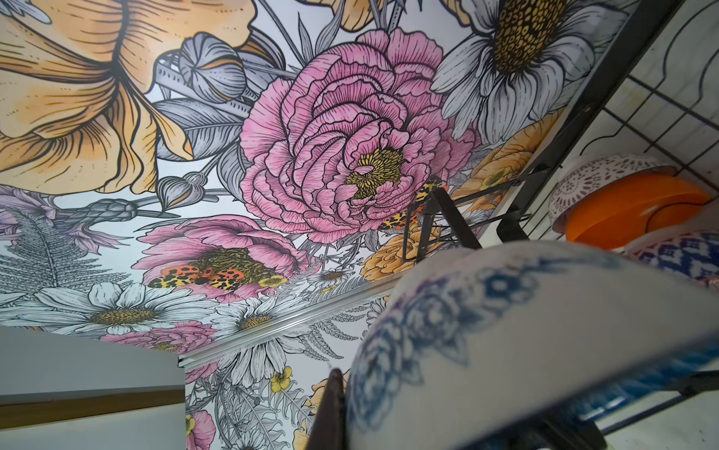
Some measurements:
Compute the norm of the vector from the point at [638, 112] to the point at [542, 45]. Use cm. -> Just about 12.4 centimeters.
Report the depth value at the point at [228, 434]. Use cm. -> Its depth is about 68.9 centimeters.
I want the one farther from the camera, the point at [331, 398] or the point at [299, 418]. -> It's the point at [299, 418].
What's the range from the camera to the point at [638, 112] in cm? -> Its depth is about 27.7 centimeters.
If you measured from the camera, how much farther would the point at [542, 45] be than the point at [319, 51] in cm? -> About 6.5 centimeters further away.
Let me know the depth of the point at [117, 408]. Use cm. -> It's 155.3 centimeters away.
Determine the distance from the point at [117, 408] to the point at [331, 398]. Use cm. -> approx 227.2 centimeters
